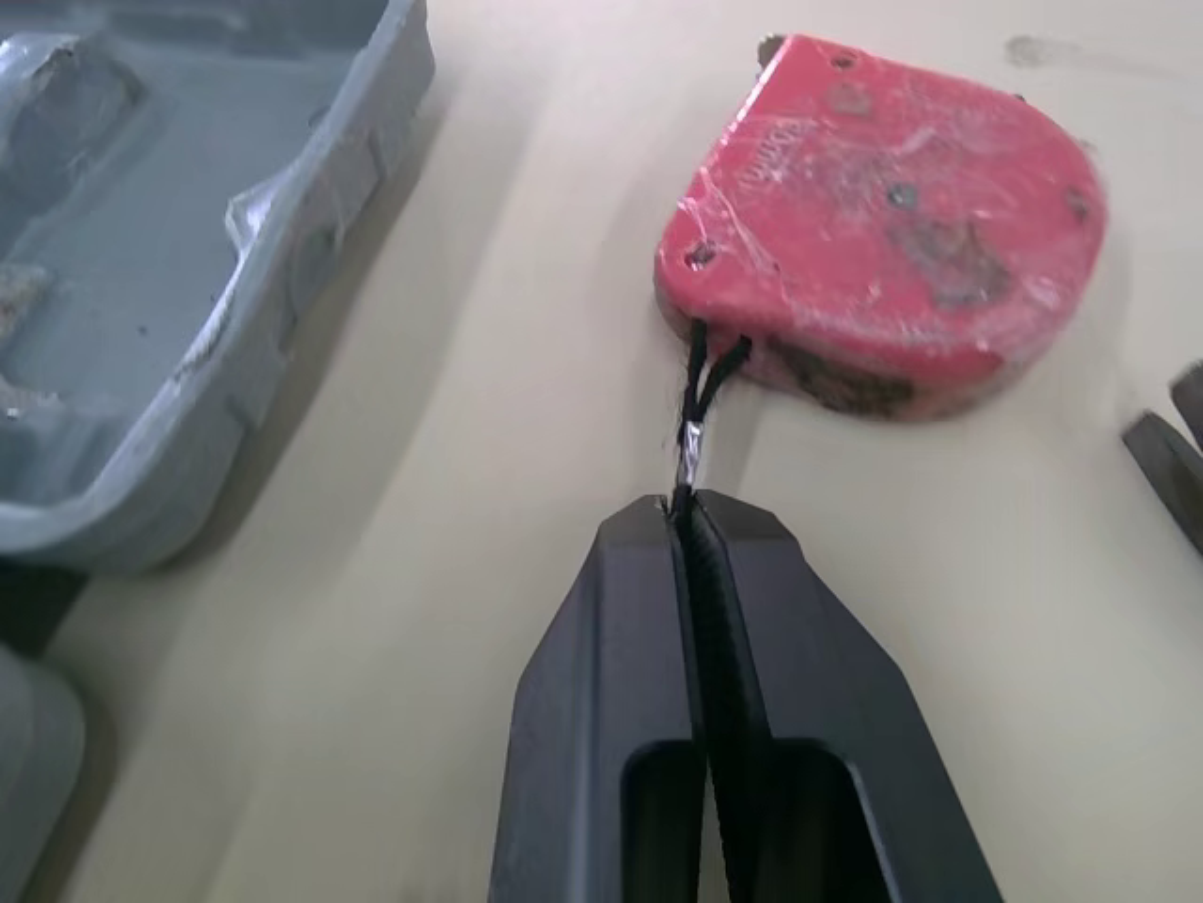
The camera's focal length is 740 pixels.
Does the red tape measure located at (884, 215) measure wider than 5.1 inches across? Write 1 for yes and 0 for no. Answer: 0
